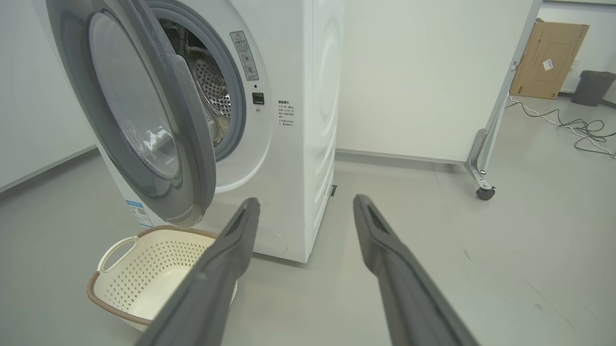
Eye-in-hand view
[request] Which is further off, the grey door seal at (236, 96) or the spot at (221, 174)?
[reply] I'd go with the spot at (221, 174).
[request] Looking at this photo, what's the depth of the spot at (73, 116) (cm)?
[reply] Looks like 119.2 centimeters.
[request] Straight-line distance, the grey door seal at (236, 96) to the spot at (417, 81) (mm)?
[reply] Around 790 millimeters, point to point.
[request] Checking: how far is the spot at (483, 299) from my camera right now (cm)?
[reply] Estimated at 59.9 centimeters.
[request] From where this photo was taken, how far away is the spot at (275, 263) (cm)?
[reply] It's about 69.6 centimeters away.
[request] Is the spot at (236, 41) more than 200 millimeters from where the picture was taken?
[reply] yep
